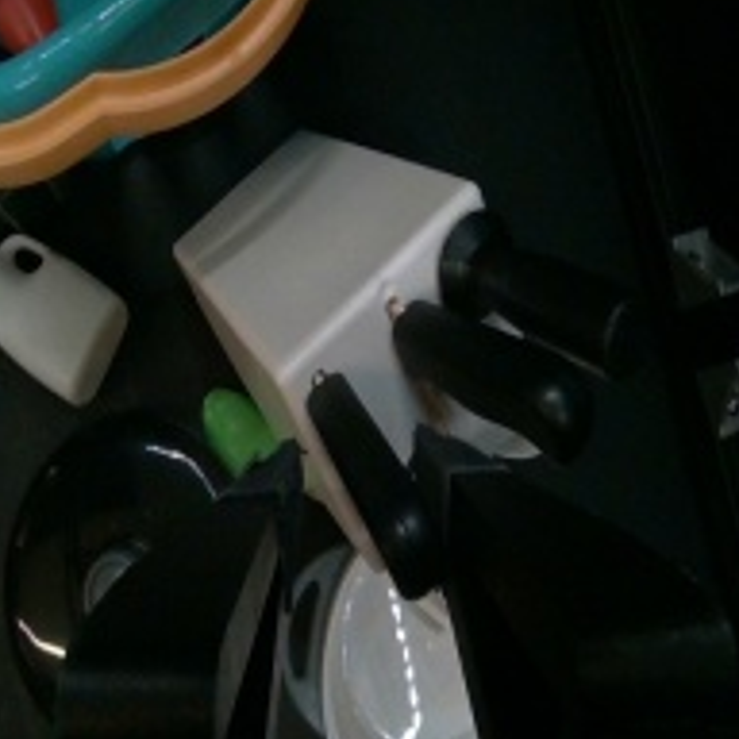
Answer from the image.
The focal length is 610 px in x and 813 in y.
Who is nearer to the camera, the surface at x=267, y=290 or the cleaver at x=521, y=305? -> The cleaver at x=521, y=305
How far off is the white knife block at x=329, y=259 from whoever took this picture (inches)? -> About 7.3 inches
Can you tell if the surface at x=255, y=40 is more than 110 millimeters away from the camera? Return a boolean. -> True
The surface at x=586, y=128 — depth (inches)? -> About 13.3 inches
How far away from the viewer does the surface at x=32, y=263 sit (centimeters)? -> About 26.9 centimeters
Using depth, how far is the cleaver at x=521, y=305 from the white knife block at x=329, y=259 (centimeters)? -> About 6.2 centimeters
